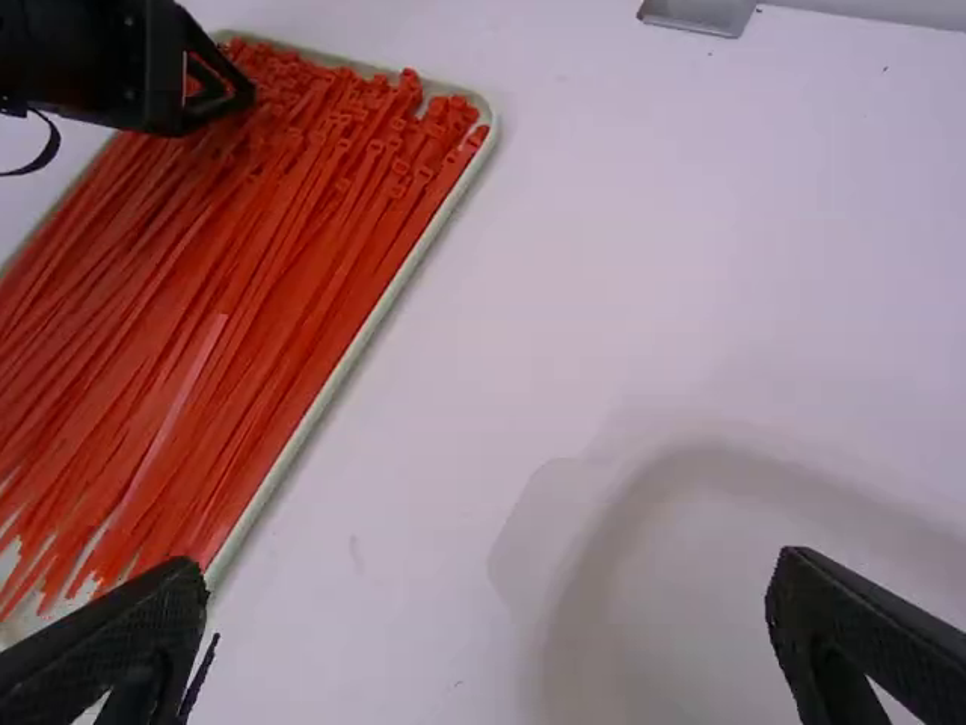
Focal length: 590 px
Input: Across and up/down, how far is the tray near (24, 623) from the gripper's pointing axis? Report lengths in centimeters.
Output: 23 centimeters to the left, then 17 centimeters down
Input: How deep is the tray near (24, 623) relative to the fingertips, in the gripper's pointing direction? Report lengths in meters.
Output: about 0.14 meters
